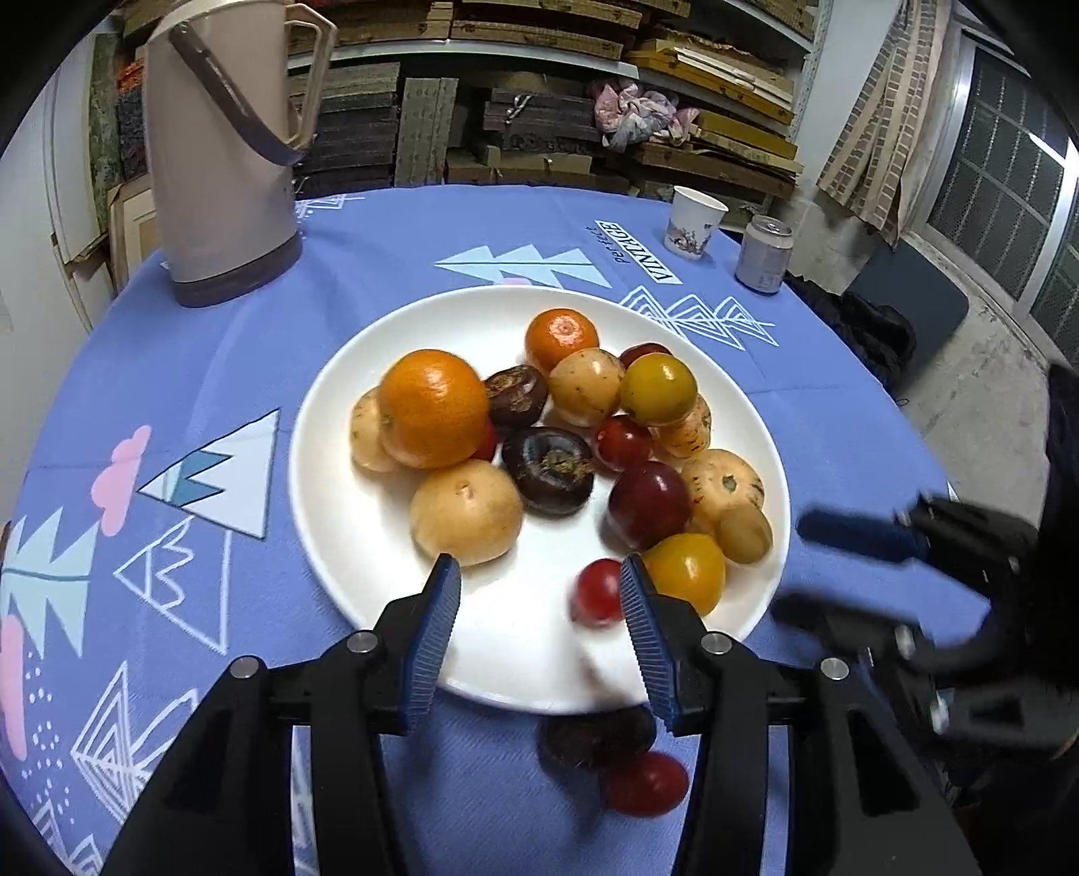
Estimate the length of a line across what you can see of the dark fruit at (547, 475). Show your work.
Real size ≈ 4.1 cm
Edges: (547, 427), (547, 513)
Size in the image = 513 - 427 = 86 px
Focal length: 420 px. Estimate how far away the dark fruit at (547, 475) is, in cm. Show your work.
Depth = focal length * real size / size in the image = 420 * 4.1 / 86 = 20.0 cm
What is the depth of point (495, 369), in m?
0.255
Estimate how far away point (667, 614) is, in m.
0.086
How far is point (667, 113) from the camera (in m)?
0.963
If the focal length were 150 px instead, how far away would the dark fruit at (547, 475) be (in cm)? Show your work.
Depth = focal length * real size / size in the image = 150 * 4.1 / 86 = 7.2 cm
